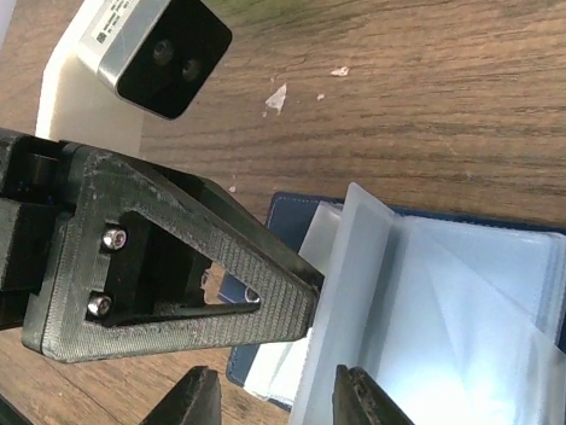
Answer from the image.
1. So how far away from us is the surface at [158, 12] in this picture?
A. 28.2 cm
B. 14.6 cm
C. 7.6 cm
B
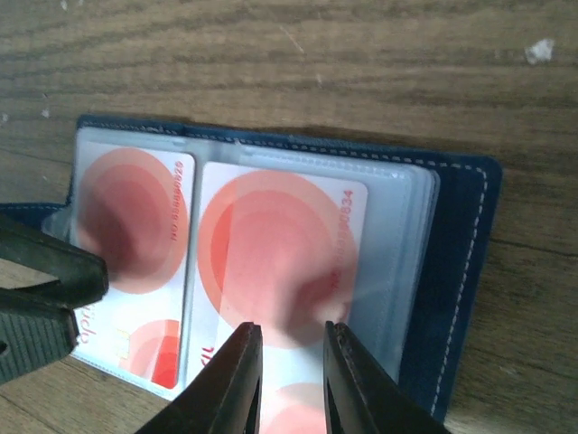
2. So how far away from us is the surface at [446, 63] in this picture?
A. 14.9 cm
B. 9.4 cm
B
